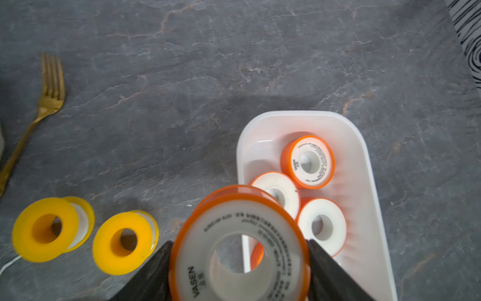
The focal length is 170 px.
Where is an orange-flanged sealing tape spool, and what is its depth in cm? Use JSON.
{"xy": [239, 209], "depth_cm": 8.3}
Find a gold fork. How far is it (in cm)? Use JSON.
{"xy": [52, 97], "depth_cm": 21.4}
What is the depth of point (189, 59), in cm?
25.9
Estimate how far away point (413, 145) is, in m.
0.31
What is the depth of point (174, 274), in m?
0.07
